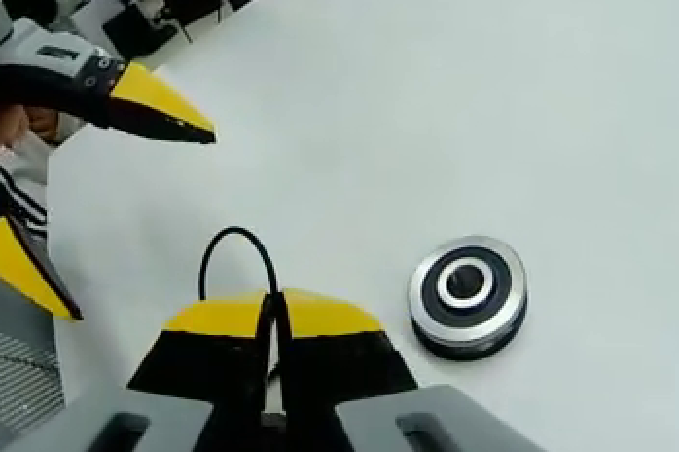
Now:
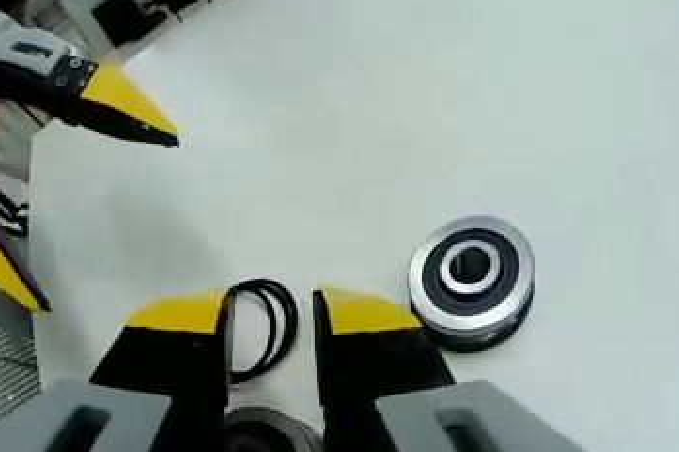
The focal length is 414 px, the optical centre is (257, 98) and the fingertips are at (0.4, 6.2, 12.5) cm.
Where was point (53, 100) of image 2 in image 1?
[82, 102]
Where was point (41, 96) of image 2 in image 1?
[70, 99]
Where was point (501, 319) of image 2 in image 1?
[494, 331]
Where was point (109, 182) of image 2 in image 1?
[133, 190]
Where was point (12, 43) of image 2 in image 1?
[38, 48]
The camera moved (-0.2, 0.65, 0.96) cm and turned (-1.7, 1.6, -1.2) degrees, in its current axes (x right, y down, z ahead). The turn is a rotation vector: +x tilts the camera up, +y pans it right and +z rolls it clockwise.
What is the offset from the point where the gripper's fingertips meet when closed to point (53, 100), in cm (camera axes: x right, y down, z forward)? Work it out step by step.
In image 1: (82, 102)
Lens distortion: too large to triangulate
Depth ~ 17.9 cm
Right of the camera ~ -9.7 cm
Down from the camera ~ 0.1 cm
Offset = (right, down, depth) - fingertips = (-9.7, 0.1, 17.9) - (0.4, 6.2, 12.5) = (-10.1, -6.1, 5.4) cm
Would closing now pinch that exact spot? no
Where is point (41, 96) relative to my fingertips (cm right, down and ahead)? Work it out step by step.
In image 1: (70, 99)
Lens distortion: too large to triangulate
Depth ~ 18.0 cm
Right of the camera ~ -10.4 cm
Down from the camera ~ -0.1 cm
Offset = (right, down, depth) - fingertips = (-10.4, -0.1, 18.0) - (0.4, 6.2, 12.5) = (-10.8, -6.3, 5.5) cm
Would closing now pinch that exact spot? no
